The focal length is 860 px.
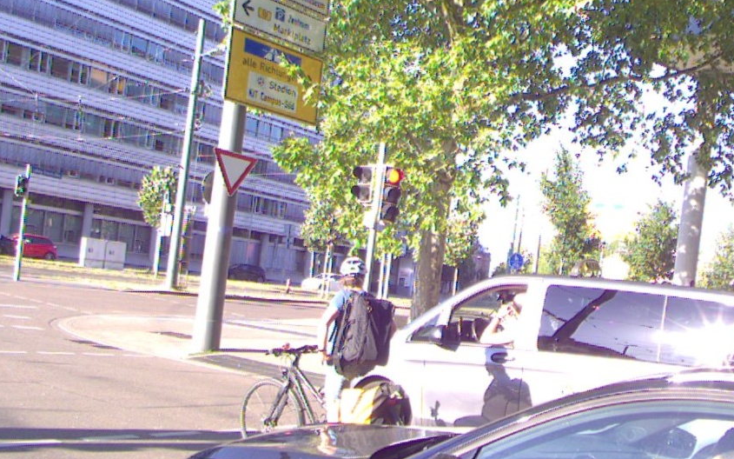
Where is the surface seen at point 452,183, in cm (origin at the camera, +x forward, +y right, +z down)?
(1609, 164, -81)

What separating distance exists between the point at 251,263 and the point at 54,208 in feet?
63.5

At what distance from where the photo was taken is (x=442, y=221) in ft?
52.0

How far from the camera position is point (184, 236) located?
33.4m

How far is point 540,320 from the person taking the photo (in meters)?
7.29

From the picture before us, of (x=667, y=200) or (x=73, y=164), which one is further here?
(x=73, y=164)

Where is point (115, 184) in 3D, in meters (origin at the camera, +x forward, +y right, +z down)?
(69.53, -18.79, -3.13)

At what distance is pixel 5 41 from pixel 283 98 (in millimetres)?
53162

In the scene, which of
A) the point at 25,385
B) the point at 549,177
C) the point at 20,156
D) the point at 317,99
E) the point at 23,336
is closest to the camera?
the point at 25,385

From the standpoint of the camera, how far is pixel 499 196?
54.3 ft

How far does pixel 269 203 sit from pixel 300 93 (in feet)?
218

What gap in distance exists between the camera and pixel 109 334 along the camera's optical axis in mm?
17130

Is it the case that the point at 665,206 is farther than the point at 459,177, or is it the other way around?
the point at 665,206

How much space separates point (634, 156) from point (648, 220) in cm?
2725

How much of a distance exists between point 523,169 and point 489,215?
1.49 metres

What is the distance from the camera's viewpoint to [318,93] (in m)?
16.4

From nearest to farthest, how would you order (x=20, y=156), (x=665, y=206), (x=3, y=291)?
(x=3, y=291) < (x=665, y=206) < (x=20, y=156)

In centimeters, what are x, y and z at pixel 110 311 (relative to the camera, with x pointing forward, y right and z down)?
(2310, -647, 208)

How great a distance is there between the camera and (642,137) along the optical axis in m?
17.4

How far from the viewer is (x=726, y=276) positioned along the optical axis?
51.5 meters

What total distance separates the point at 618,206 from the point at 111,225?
40.9 m

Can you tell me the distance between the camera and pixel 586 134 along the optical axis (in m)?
22.3

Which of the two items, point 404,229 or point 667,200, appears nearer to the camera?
point 404,229
